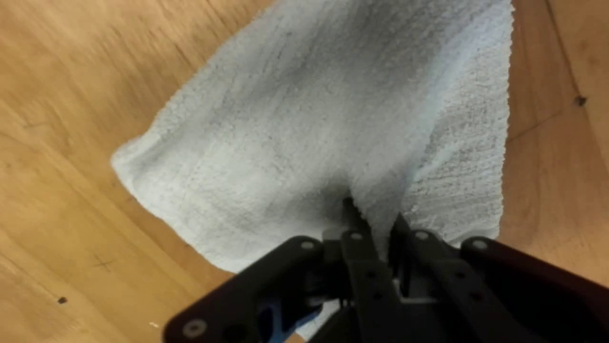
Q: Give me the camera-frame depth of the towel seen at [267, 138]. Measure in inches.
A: About 6.2 inches
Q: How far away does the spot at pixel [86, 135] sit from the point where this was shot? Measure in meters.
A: About 0.174 meters
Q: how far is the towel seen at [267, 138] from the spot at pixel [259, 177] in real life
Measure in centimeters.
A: About 1.9 centimeters
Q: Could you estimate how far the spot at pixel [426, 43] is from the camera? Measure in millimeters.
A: About 134 millimeters
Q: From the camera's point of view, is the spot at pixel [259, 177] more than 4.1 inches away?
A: Yes
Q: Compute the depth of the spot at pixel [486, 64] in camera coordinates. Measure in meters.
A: About 0.140 meters
